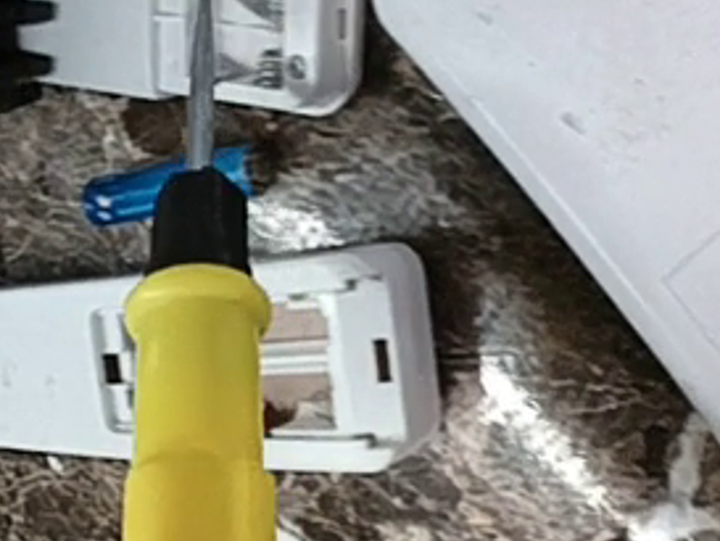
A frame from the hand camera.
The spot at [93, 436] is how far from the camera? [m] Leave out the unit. 0.17
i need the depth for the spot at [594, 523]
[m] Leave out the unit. 0.14
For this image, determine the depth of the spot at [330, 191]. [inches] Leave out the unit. 6
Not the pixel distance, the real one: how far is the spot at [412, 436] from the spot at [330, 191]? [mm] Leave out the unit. 47
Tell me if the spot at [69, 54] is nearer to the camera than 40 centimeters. Yes
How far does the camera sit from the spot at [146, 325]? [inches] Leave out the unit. 4
